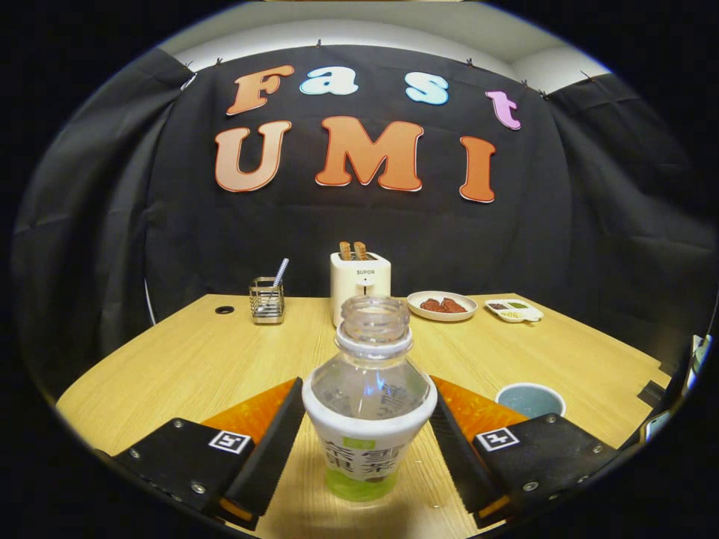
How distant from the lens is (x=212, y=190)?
0.692 metres

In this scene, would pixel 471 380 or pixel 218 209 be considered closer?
pixel 471 380

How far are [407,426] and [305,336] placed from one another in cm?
38.9

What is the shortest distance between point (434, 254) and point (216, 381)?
28.65 inches

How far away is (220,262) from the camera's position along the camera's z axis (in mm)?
738

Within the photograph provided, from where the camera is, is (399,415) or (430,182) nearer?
(399,415)

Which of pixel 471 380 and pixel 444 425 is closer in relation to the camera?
pixel 444 425

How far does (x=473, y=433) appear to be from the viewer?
0.237ft

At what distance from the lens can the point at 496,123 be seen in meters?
0.739

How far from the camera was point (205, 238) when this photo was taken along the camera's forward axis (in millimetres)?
720

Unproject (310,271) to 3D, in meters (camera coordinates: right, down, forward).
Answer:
(-0.154, 0.006, 0.759)

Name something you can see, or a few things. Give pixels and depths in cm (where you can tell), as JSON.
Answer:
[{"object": "pale wooden table", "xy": [194, 359], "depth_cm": 32.4}, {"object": "small dark ring", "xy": [224, 309]}, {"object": "white label", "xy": [368, 457], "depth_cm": 9.3}, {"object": "striped straw", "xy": [281, 272], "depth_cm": 55.0}]

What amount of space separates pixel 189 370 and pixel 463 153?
1.039 meters

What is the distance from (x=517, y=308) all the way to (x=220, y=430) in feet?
2.311

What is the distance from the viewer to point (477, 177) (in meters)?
0.764

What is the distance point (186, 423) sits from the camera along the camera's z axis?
0.063m

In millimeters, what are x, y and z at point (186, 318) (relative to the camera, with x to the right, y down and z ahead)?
(-424, 132, 482)

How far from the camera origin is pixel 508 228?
31.88 inches
